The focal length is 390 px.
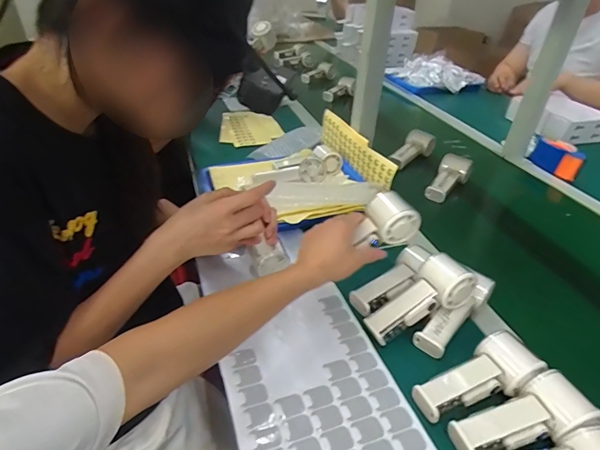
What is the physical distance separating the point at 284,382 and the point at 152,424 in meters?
0.315

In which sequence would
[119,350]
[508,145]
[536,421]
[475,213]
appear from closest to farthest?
[119,350] → [536,421] → [508,145] → [475,213]

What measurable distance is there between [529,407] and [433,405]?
10.1cm

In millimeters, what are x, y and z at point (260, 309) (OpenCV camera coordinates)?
(-43, 92, 417)

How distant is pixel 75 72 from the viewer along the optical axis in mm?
376

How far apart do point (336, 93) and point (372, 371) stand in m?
1.044

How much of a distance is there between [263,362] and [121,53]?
395mm

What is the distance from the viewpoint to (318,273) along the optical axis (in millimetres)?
474

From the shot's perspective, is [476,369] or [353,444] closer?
[353,444]

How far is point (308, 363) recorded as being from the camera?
0.503 metres

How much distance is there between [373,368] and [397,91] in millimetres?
1229

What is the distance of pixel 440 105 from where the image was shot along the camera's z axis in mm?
1462

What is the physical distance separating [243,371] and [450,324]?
279mm

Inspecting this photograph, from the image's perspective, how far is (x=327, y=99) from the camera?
1328 mm

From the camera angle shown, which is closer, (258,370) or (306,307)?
(258,370)

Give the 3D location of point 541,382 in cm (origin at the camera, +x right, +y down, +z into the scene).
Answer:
(27.0, 17.7, 44.2)

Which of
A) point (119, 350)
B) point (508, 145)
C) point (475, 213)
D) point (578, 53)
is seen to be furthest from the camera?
point (578, 53)

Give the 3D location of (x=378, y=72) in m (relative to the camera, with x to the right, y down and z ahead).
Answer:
(0.154, -0.300, 0.769)

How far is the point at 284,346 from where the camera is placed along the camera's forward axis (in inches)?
20.69

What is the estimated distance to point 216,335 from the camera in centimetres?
37.5

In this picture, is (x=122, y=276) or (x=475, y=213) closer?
(x=122, y=276)

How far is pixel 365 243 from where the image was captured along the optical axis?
0.543 metres

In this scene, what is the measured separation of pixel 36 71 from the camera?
1.236 feet
